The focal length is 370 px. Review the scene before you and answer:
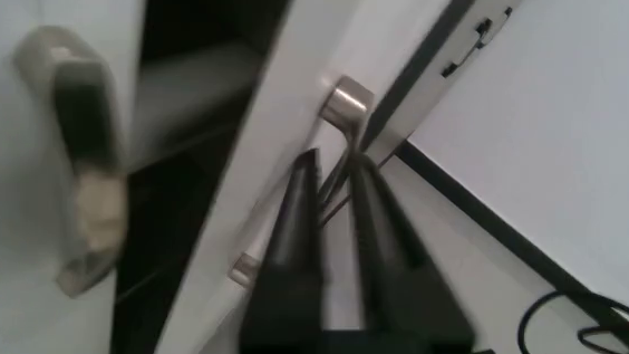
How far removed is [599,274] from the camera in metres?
0.90

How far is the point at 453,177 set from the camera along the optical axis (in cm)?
90.7

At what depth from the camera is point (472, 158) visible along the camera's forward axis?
88.4cm

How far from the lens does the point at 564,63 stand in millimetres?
737

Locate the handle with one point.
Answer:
[341,103]

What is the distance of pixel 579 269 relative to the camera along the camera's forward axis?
910 mm

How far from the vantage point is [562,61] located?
2.417 ft

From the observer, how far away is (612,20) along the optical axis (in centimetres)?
67.8

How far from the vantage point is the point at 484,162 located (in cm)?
89.1
